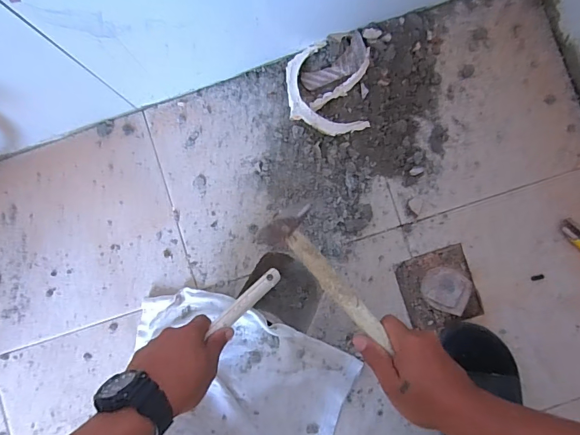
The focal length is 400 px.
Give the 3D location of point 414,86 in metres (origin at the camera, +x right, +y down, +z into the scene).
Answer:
(0.179, -0.189, 0.570)

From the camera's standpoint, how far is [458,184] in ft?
1.853

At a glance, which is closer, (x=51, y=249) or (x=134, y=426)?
(x=134, y=426)

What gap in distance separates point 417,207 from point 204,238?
0.305 metres

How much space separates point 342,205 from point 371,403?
27.5 cm

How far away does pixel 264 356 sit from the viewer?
0.555 meters

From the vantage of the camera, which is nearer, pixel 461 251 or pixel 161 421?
pixel 161 421

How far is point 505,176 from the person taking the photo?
0.562 metres

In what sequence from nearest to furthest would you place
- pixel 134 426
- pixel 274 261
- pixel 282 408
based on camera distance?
pixel 134 426 → pixel 282 408 → pixel 274 261

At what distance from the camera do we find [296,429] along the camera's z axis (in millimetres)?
540

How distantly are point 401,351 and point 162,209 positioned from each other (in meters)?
0.368

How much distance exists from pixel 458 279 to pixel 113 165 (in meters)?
0.499

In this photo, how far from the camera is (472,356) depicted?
51.0 centimetres

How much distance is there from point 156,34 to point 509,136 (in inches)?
19.15

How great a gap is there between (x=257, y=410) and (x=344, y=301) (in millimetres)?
235

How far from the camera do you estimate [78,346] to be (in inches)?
22.19

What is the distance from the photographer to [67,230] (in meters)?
0.577

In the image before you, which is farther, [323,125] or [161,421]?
[323,125]

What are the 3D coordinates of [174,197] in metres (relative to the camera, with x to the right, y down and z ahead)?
(-0.163, -0.029, 0.573)

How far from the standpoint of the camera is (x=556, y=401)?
21.00 inches

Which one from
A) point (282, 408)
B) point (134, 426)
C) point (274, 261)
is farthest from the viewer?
point (274, 261)

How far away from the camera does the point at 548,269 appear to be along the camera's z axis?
549 millimetres

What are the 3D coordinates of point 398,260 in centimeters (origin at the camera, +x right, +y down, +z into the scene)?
(15.3, 6.1, 55.7)
